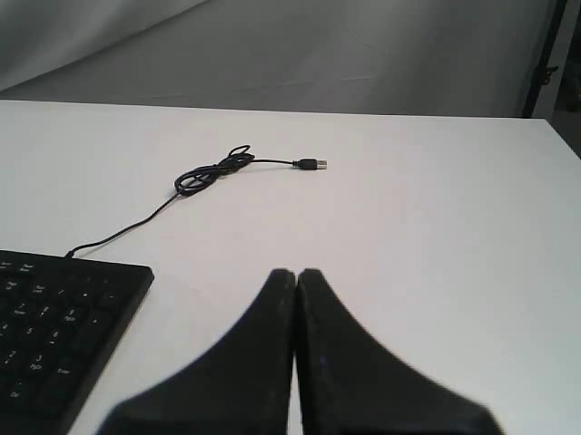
the key at (x=93, y=330) approach-axis distance ahead of gripper (cm) ... 16
the key at (x=93, y=330) left/right of gripper ... left
the keyboard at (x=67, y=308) distance along gripper axis (cm) ... 18
the keyboard lateral side vs the fingertips ... left
EE vertical move in image to aim at the key at (x=93, y=330) ... down
